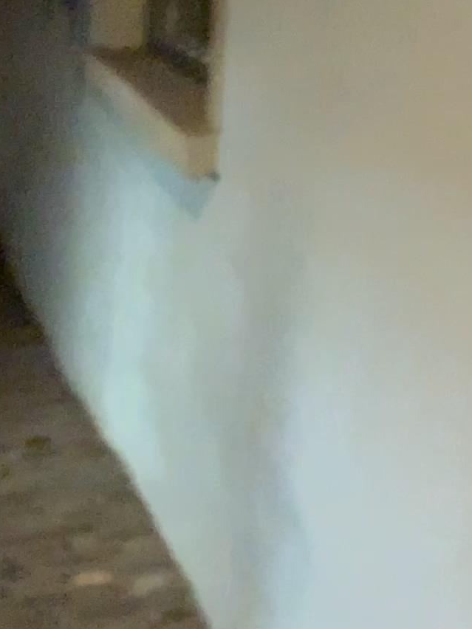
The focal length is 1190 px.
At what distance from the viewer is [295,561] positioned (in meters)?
2.11

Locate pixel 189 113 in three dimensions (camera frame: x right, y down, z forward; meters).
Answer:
(-0.11, -0.49, 2.89)

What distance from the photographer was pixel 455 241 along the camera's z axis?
150cm

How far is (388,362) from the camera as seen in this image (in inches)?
67.1

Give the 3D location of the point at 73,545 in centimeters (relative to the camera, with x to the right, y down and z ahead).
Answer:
(-39, 55, 286)

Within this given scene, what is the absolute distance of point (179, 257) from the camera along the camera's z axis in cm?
299

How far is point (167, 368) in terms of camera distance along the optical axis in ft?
10.1

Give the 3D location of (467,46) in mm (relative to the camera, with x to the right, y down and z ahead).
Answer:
(279, -324, 1444)

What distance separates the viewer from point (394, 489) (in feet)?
5.53

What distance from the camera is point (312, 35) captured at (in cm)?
200

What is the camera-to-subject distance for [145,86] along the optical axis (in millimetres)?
3047

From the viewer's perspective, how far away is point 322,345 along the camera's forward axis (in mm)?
1972
